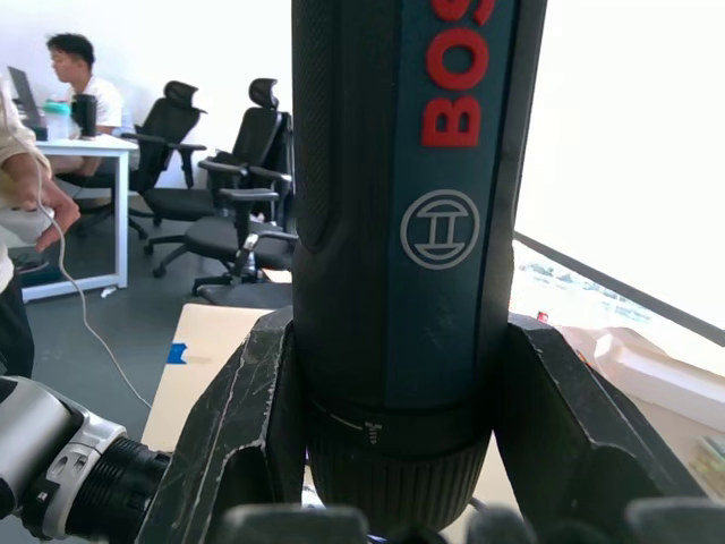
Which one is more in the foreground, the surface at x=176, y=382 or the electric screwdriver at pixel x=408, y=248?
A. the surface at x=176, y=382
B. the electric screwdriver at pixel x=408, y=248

B

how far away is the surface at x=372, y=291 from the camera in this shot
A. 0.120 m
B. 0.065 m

B

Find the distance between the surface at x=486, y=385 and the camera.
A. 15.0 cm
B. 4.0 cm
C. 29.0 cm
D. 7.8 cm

D

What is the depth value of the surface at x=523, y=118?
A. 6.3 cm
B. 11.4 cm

A

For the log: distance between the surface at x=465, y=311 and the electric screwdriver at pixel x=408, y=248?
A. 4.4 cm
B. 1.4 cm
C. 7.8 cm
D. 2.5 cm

B

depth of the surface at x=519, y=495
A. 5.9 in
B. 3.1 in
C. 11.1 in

B

